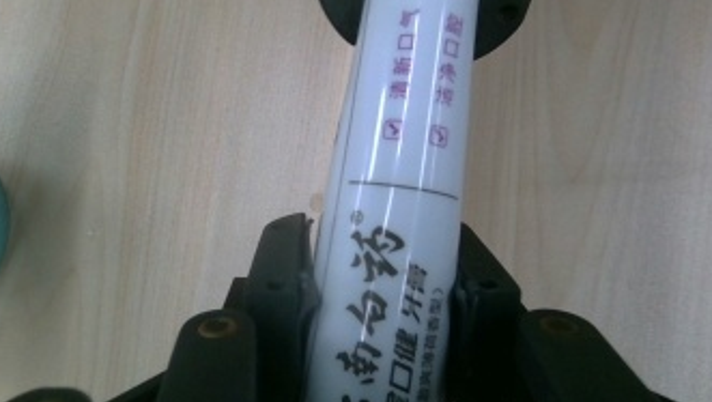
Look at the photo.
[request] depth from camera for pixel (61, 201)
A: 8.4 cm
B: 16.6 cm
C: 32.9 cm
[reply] B
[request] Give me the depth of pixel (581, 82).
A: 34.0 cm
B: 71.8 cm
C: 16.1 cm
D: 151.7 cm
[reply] C
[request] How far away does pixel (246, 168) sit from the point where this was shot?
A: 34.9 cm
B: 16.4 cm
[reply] B
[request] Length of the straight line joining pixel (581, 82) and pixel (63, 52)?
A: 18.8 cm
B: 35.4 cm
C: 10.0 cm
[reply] A
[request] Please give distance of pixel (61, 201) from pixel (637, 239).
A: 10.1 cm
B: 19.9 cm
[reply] B
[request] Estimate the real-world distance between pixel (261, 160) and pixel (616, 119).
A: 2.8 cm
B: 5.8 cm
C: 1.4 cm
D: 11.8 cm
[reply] D
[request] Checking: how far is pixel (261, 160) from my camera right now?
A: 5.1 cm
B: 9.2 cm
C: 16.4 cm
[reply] C
